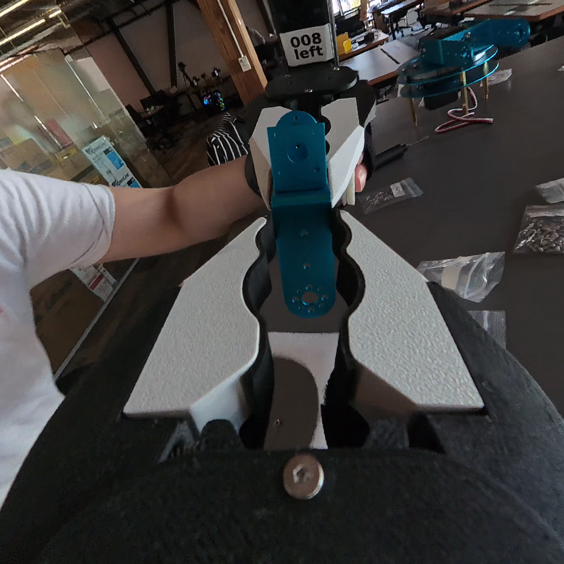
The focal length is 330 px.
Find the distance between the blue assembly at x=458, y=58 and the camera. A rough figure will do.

approximately 30cm

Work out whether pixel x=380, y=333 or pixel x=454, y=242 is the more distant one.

pixel x=454, y=242

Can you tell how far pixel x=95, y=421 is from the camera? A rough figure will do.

approximately 7cm

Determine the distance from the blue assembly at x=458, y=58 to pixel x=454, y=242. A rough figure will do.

approximately 21cm

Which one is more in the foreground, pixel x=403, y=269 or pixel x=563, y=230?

pixel x=403, y=269

